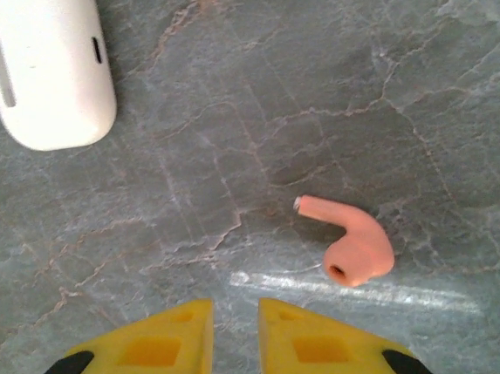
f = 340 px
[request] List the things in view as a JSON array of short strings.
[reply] ["pinkish-orange earbud", "white rounded case", "yellow gripper fingers", "grey marble-like surface"]
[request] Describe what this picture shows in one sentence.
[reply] A pinkish-orange earbud lies on a dark grey, marble-like surface with a white rounded case partly in view at the top left and yellow gripper fingers at the bottom edge.
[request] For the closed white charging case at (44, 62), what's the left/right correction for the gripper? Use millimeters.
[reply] 61 millimetres left
